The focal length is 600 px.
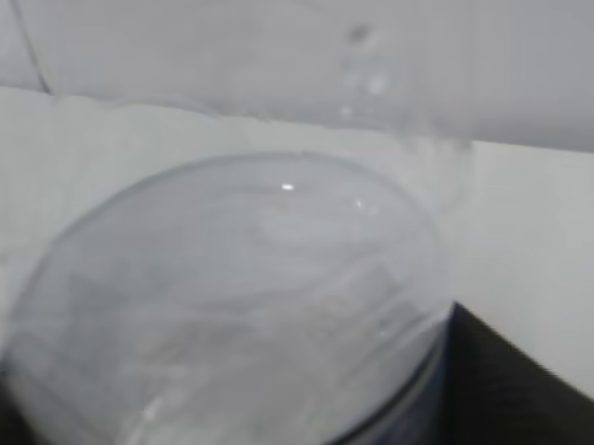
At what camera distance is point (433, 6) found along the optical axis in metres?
0.33

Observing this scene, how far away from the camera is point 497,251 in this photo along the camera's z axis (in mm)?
255

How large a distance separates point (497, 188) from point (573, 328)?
0.280ft

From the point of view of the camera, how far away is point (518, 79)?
0.33 meters

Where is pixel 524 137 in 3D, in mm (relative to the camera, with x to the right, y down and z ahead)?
(127, -48, 347)

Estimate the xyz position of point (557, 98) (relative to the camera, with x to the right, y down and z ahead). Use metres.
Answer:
(0.138, -0.066, 0.330)

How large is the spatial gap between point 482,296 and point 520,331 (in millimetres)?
20

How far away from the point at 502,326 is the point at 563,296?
2.7cm

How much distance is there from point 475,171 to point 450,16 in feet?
0.29

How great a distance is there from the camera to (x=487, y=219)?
272mm

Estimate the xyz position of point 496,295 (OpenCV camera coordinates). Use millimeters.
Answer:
(76, 28, 236)

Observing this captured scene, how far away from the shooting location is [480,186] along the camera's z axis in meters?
0.29

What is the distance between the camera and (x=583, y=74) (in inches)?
12.50

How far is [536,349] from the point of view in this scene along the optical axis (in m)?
0.21

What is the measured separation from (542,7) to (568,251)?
13.2 centimetres

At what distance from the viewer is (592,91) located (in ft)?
1.05

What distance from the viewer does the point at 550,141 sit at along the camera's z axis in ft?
1.13
